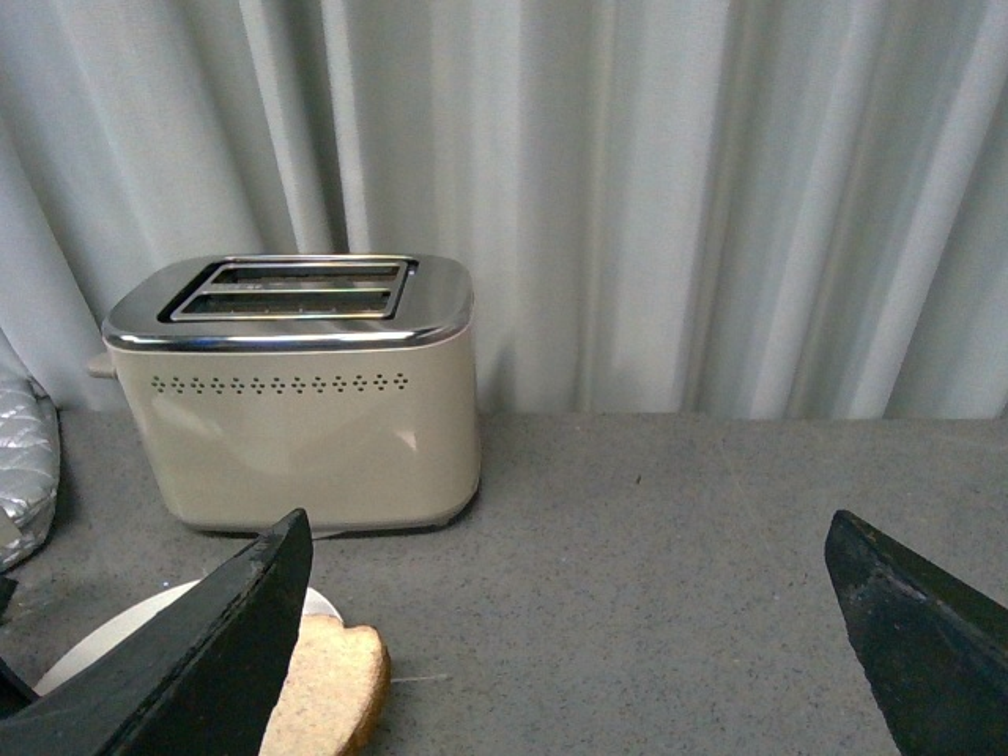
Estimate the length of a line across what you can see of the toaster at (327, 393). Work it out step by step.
Actual size ≈ 23.6 cm
Edge pixels: (128, 403), (474, 386)
Size in pixels = √((474 - 128)² + (403 - 386)²) = 346 px
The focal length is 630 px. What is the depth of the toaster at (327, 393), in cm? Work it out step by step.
Distance = focal length × actual size / size in pixels = 630 × 23.6 / 346 = 43.0 cm
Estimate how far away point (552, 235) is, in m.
0.580
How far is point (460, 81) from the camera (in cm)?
52.5
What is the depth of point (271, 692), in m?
0.086
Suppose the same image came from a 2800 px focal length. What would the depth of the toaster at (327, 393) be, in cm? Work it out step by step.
Distance = focal length × actual size / size in pixels = 2800 × 23.6 / 346 = 191.0 cm
